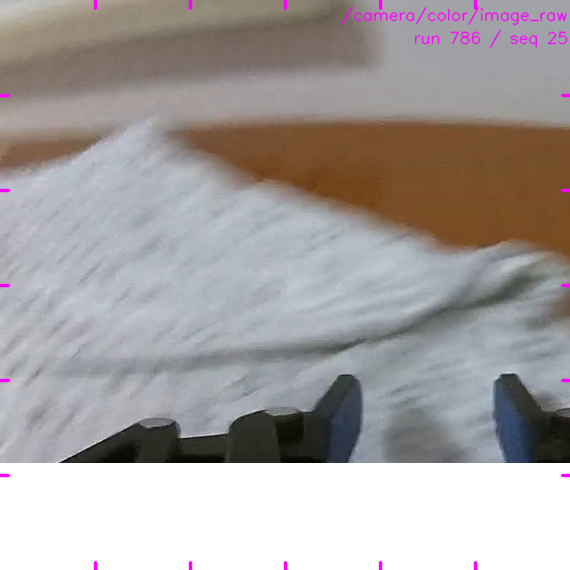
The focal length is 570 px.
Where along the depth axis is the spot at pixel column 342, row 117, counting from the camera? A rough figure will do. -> About 16 in
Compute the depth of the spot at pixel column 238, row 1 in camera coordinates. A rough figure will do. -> About 14 in
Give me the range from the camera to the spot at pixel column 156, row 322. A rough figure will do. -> About 9 in
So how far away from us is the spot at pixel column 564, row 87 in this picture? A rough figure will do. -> About 14 in
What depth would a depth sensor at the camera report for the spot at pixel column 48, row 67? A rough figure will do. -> About 18 in
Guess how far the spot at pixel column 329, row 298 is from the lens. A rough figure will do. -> About 9 in
